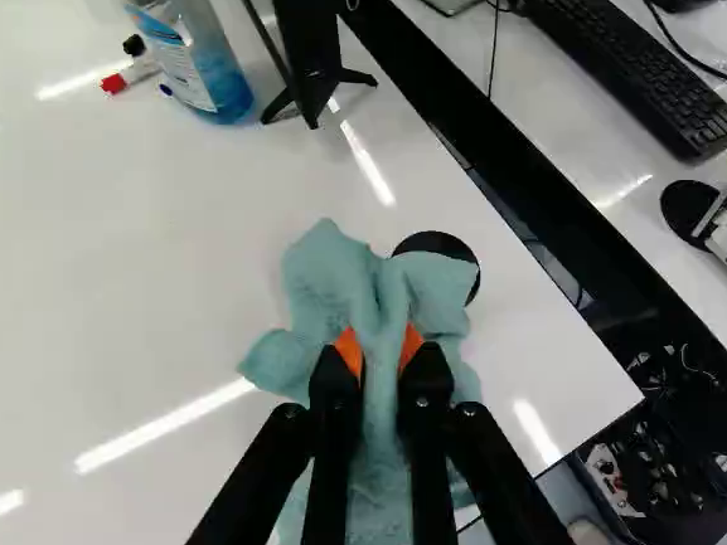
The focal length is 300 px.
1. If I'm looking through this camera, how far away is the tabletop at (153,296)?
11.7 inches
2. Depth to point (315,140), please.
14.4 inches
3. How far from the camera would you say point (607,441) is?
29.7 inches
4. What is the distance between the camera and the keyboard at (636,63)?
13.9 inches
5. how far away is the keyboard at (636,63) from the black monitor stand at (309,57)
15.7 inches
